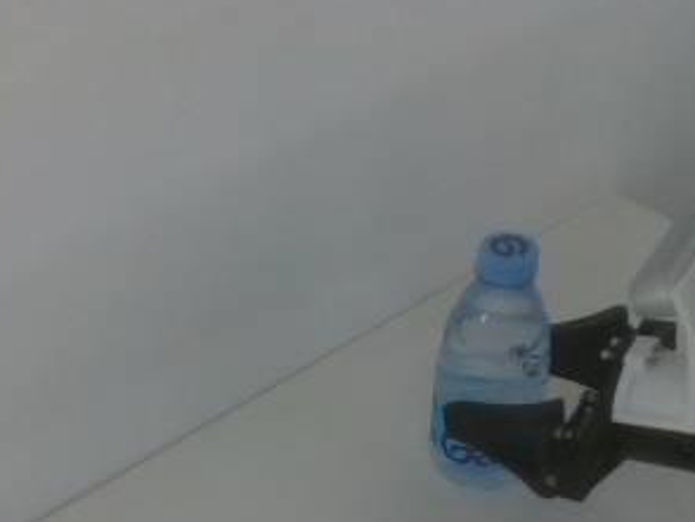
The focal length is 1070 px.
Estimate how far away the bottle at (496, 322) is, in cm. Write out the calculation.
Actual size ≈ 14.9 cm
Edge pixels: (481, 488), (505, 231)
Size in the image = √((505 - 481)² + (488 - 231)²) = 258 px
Distance = focal length × actual size / size in the image = 1070 × 14.9 / 258 = 61.8 cm
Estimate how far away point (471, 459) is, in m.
0.616
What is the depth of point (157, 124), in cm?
58.1
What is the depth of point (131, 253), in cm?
62.4
